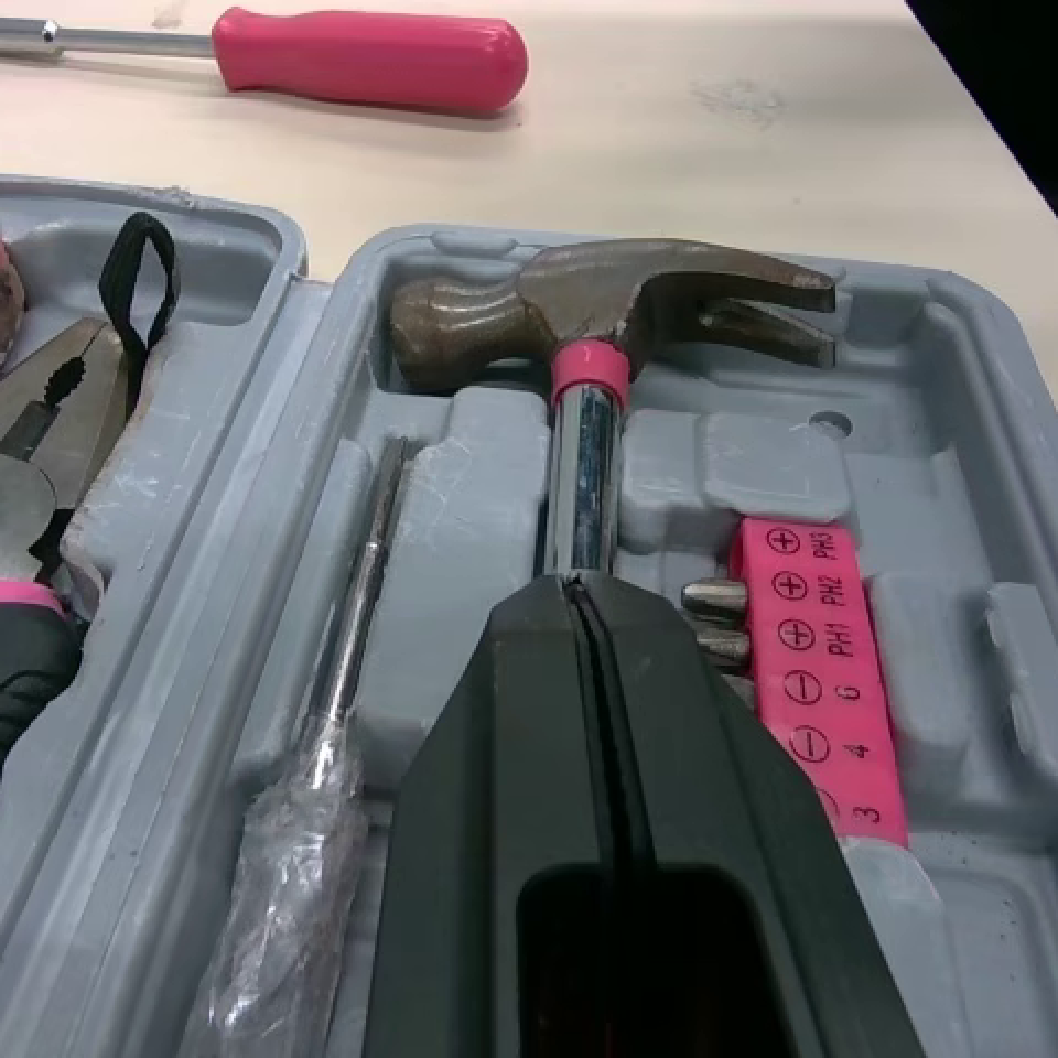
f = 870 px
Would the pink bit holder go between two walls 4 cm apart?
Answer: yes
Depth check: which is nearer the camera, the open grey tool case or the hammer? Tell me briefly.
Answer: The open grey tool case is closer.
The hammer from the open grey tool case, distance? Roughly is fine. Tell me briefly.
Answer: Just about 8 cm.
